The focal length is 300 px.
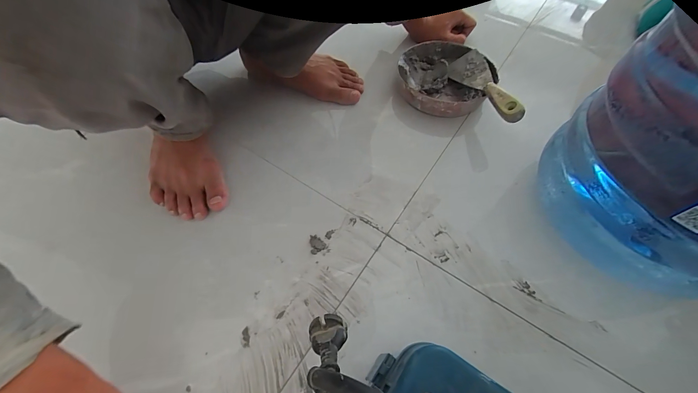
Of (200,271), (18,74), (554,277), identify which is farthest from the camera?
(554,277)

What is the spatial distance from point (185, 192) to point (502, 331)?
0.455m

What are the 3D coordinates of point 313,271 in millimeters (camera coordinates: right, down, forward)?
(-47, 98, 394)

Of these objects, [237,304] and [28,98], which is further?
[237,304]

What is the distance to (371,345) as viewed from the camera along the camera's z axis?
344 millimetres

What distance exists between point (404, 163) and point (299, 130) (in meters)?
0.186

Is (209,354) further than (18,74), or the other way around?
(209,354)

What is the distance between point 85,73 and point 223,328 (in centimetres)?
30.7

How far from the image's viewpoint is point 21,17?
108mm

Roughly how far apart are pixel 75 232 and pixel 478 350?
55.8cm

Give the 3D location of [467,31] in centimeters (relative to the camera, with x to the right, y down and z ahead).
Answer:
(24.6, -34.3, 62.7)

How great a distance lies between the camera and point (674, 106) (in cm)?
26.2

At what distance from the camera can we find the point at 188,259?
1.321 feet

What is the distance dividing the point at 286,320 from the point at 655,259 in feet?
1.364

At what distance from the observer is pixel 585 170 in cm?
34.0

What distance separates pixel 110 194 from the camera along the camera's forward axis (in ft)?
1.484

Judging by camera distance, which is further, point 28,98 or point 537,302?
point 537,302

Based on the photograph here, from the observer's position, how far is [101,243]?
0.420 metres

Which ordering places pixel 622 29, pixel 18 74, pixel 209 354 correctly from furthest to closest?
pixel 622 29
pixel 209 354
pixel 18 74

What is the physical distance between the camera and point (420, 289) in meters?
0.381

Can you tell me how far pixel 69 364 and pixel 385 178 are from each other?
399mm

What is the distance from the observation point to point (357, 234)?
42.2cm

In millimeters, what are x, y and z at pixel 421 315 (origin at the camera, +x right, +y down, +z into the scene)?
(87, 143, 362)
